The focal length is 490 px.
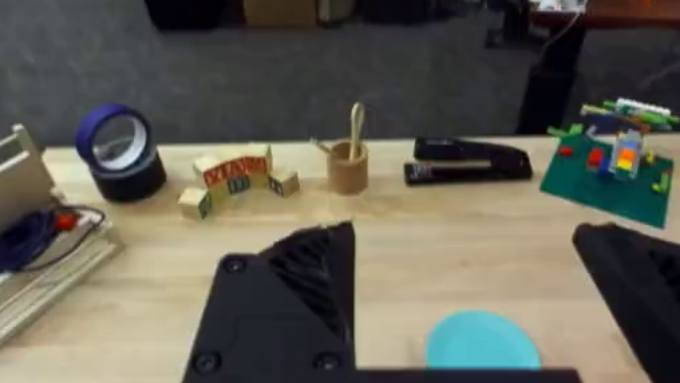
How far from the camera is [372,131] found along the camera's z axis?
7.624 feet

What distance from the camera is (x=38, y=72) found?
290.6 centimetres

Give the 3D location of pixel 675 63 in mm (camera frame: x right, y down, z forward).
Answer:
(1874, -714, 2673)

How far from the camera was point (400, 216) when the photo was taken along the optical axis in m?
0.662

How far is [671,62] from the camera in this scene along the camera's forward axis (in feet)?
8.781

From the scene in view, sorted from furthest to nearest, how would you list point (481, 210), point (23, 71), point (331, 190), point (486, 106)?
point (23, 71), point (486, 106), point (331, 190), point (481, 210)

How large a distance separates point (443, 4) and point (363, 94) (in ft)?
4.348

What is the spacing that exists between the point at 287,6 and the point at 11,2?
7.362 ft

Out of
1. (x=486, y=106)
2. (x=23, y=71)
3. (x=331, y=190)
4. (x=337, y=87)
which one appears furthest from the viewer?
(x=23, y=71)

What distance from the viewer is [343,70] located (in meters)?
2.783

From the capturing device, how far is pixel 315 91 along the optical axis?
262.0 centimetres

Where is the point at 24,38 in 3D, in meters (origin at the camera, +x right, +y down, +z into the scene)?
(-2.069, -1.006, 3.281)

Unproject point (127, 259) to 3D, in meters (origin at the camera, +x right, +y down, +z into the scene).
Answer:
(-0.268, 0.086, 0.625)

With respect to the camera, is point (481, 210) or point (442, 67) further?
point (442, 67)

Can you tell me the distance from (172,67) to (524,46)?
2103 mm

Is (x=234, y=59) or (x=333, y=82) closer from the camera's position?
(x=333, y=82)

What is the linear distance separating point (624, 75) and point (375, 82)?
1.345 m

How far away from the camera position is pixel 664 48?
2801mm

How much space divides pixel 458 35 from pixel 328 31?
0.829 meters

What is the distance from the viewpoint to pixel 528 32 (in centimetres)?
289.8

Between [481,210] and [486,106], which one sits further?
[486,106]

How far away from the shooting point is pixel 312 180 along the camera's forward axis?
72.5 centimetres

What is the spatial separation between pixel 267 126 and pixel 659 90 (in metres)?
2.015
